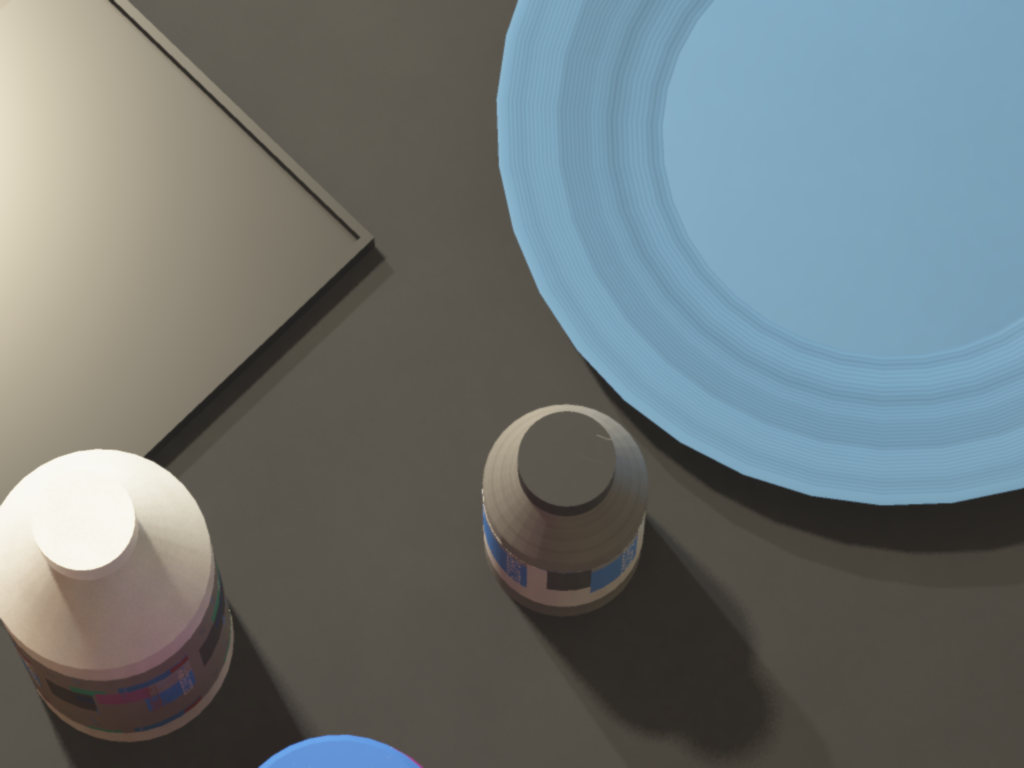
### i need the depth for pixel x=542, y=400
(1) 3.70 m (2) 1.50 m (3) 2.35 m
2

### what depth is the bottle near x=564, y=509 at
(1) 1.38 m (2) 2.98 m (3) 0.64 m (4) 0.30 m
1

### Estimate the real-world distance between pixel x=597, y=469 and pixel x=477, y=151.
(1) 0.09 m (2) 0.18 m
2

### distance camera pixel x=597, y=469
(1) 2.98 m (2) 1.38 m (3) 0.30 m (4) 0.64 m
2

### Pixel x=1019, y=237 is how far from the camera?
(1) 3.19 m (2) 1.51 m
2

### Give me the depth of pixel x=471, y=246.
(1) 1.51 m (2) 2.76 m
1

### Range to pixel x=1018, y=331?
(1) 1.50 m (2) 0.89 m
1

